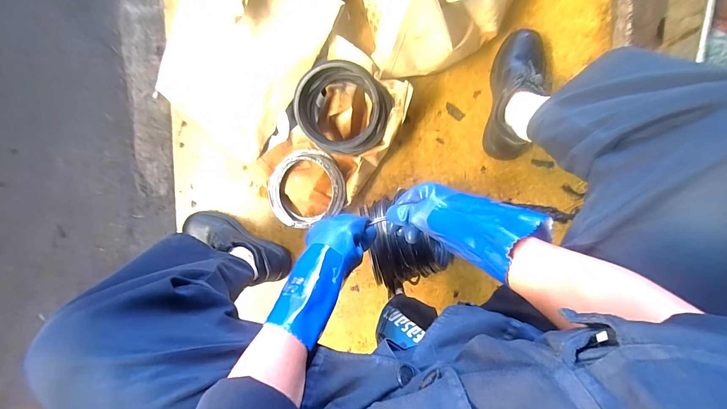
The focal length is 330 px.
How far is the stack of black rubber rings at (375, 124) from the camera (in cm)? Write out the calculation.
Opposite edges: (293, 104), (393, 104)
True size ≈ 20.8 cm
Size in pixels = 393 − 293 = 100 px
Depth = focal length × true size ÷ size in pixels = 330 × 20.8 ÷ 100 = 68.6 cm
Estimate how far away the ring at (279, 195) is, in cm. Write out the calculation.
Opposite edges: (305, 149), (305, 229)
True size ≈ 18.1 cm
Size in pixels = 229 − 149 = 80 px
Depth = focal length × true size ÷ size in pixels = 330 × 18.1 ÷ 80 = 74.7 cm
